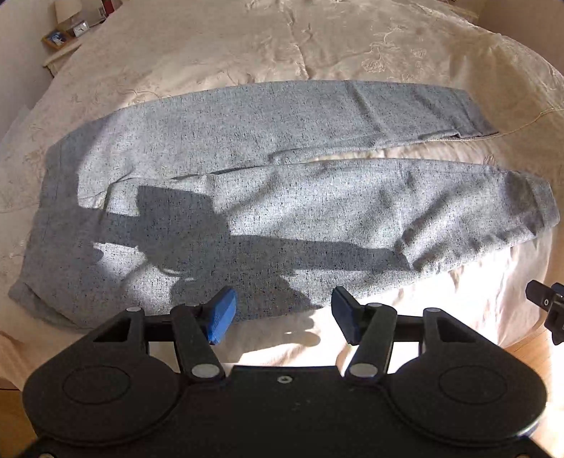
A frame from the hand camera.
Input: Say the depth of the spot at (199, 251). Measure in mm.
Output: About 292 mm from the camera.
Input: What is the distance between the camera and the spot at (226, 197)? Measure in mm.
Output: It's 321 mm away.
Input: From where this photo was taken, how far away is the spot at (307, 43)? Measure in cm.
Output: 51.8 cm from the camera.
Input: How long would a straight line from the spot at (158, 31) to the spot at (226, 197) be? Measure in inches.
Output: Just about 31.0 in.
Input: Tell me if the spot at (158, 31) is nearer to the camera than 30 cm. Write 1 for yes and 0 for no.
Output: 0
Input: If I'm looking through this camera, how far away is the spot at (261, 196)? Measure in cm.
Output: I'd say 31.5 cm.
